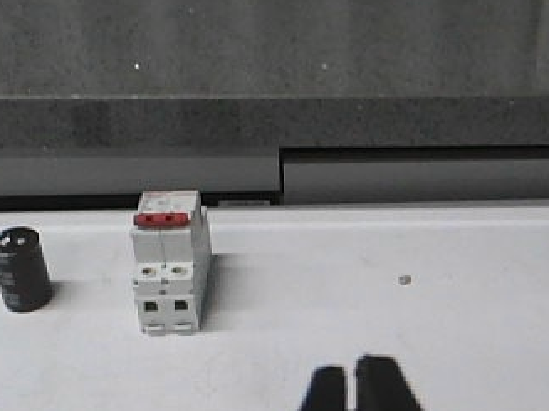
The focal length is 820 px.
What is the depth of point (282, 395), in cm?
46.6
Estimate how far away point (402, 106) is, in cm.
56.5
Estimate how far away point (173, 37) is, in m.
0.641
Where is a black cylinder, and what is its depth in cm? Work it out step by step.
Position in the image: (14, 249)
Edge pixels: (9, 228), (31, 311)
Size in pixels = √((31 - 9)² + (311 - 228)²) = 86 px
Actual size ≈ 5.4 cm
Depth = focal length × actual size / size in pixels = 820 × 5.4 / 86 = 51.5 cm
